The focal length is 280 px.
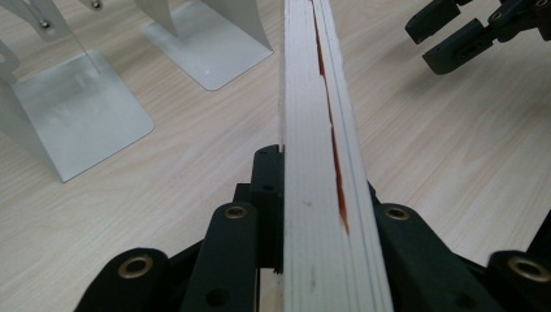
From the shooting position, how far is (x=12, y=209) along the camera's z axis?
21.0cm

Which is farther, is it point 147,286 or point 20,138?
point 20,138

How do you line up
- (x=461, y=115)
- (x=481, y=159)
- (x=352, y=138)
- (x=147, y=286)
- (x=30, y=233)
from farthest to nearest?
(x=461, y=115)
(x=481, y=159)
(x=30, y=233)
(x=352, y=138)
(x=147, y=286)

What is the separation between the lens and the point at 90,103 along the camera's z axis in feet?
0.86

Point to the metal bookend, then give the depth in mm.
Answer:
(78, 111), 258 mm

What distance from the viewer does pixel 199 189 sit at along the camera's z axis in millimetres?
222

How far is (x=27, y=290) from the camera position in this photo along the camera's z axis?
0.18 meters

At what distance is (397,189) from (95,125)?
0.27 metres

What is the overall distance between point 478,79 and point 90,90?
38.9 centimetres

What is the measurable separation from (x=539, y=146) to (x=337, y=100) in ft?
0.87

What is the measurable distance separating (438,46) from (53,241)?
12.48 inches

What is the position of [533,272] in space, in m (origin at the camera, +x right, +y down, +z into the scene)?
(0.056, 0.025, 0.060)

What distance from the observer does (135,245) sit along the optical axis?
19.9 cm

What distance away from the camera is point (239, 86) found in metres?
0.28

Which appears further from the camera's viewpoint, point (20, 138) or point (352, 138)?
point (20, 138)

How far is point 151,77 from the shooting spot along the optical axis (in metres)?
0.28

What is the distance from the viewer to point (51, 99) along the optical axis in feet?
0.87

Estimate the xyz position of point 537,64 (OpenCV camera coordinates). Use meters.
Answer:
(0.280, -0.098, 0.300)
